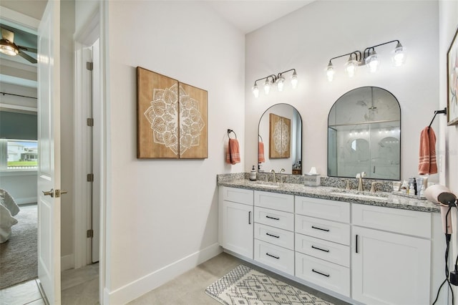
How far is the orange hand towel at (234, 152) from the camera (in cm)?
268.8
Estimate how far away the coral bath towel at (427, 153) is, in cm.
159.7
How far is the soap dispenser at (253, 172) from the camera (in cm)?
283.6
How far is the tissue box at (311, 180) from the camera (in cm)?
230.9
